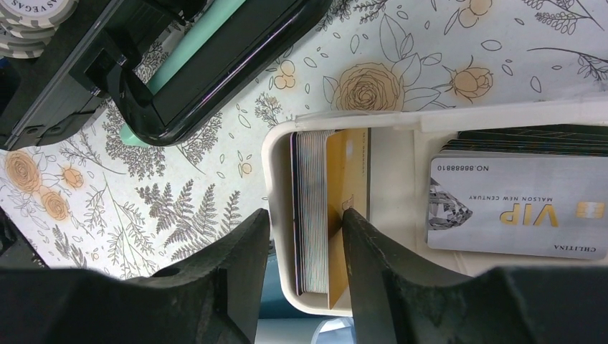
Query: Would the white tray seen at (399, 170) get closer to the centre if the camera's view shifted right?
Result: Yes
Query: For a person standing where the camera is and facing the same way, which hand, left or right, is farther from the silver VIP card seen at (518, 206)?
Result: Left
Query: Which half of the photo could be discarded by mistake without losing the part of the white tray seen at (399, 170), right or left?
Result: Left
